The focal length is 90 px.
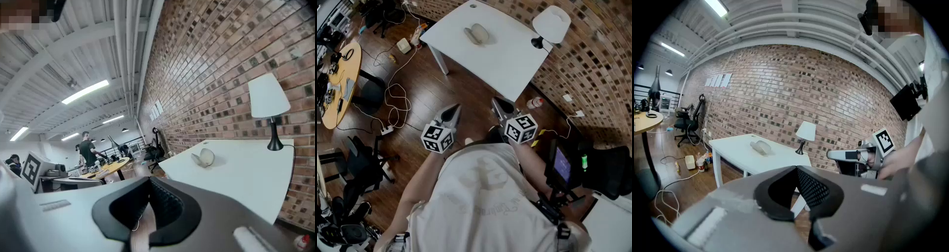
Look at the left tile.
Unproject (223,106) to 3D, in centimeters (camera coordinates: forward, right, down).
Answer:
(65.2, 53.6, -16.3)

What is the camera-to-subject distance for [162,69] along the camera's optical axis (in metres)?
1.27

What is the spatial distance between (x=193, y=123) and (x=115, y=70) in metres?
2.44

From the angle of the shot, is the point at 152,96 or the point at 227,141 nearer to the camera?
the point at 227,141

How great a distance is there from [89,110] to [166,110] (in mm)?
3750

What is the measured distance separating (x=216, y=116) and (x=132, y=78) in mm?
2231

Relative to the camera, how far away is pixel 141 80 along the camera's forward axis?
7.942 ft

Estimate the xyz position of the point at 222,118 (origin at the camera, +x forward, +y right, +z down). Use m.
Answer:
(0.692, 0.558, -0.070)

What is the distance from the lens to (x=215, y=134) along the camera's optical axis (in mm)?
814

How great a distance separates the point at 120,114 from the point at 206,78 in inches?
172.12

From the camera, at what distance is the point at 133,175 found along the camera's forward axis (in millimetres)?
2442

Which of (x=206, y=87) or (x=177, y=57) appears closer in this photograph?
(x=206, y=87)

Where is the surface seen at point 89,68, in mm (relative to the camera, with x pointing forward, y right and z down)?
(1610, -1553, -1414)

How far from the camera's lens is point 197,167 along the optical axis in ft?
1.65

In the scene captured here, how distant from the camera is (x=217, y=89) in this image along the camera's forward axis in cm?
64.8

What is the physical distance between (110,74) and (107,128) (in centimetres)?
285.4

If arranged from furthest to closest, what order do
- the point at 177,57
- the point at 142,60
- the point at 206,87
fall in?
the point at 142,60, the point at 177,57, the point at 206,87

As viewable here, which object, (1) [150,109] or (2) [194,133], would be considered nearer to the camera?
(2) [194,133]

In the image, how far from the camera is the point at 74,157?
3326 millimetres

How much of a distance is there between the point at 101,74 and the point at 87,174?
243.4 centimetres

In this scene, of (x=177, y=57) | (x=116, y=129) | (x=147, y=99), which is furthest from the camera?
(x=116, y=129)

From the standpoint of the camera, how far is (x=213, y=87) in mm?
671

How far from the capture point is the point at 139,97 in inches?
132.15
